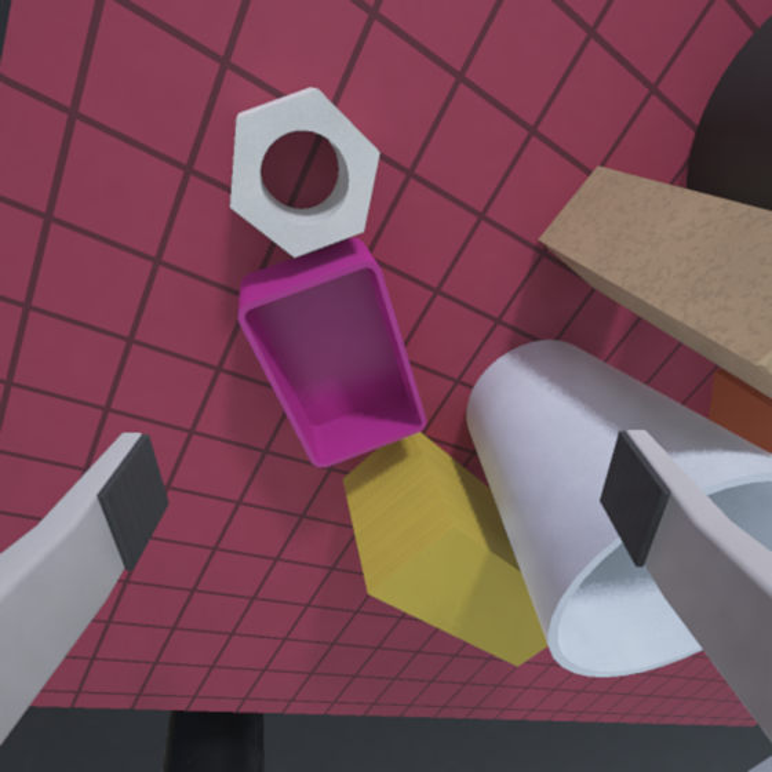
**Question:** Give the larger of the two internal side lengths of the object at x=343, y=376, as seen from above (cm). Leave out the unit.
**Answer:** 6.7

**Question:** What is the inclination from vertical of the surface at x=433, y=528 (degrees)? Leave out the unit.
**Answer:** 0

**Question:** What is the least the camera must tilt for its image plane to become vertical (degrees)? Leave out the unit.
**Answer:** 55

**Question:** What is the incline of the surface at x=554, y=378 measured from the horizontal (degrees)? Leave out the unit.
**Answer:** 82

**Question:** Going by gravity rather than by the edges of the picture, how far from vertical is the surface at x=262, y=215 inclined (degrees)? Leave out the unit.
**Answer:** 90

